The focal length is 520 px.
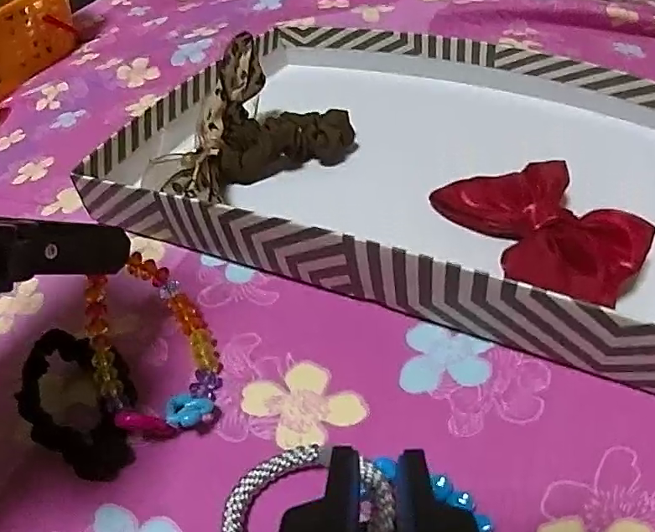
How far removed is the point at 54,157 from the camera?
1.248ft

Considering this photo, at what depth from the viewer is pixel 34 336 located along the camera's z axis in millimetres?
232

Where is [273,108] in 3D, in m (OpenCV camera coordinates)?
(-0.039, -0.114, 0.357)

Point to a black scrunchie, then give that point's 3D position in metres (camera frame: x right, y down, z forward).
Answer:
(78, 404), at (-0.109, 0.056, 0.198)

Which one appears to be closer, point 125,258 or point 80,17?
point 125,258

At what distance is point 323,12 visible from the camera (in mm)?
547

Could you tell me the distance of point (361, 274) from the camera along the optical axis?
0.655ft

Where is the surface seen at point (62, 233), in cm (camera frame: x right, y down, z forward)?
(-9.0, -1.3, 15.9)

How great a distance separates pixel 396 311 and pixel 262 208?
0.10 m

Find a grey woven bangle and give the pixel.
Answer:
(251, 489)

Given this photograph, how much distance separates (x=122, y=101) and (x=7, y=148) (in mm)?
129

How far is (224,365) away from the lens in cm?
20.1

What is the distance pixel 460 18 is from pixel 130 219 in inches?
14.58

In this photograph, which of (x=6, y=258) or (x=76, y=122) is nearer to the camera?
(x=6, y=258)

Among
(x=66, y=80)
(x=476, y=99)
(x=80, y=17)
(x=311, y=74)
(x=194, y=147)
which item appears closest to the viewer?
(x=194, y=147)

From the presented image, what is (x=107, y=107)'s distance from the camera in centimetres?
43.4

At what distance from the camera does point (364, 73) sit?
0.38 meters

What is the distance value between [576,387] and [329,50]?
0.32 meters

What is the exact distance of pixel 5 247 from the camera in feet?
0.36
